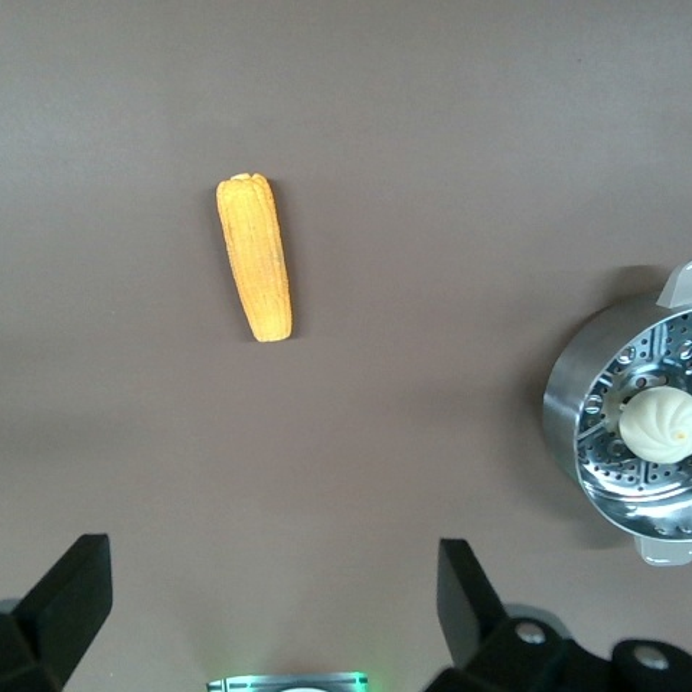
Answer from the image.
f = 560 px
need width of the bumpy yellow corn 5.0 cm
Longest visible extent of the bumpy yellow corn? 15.5 cm
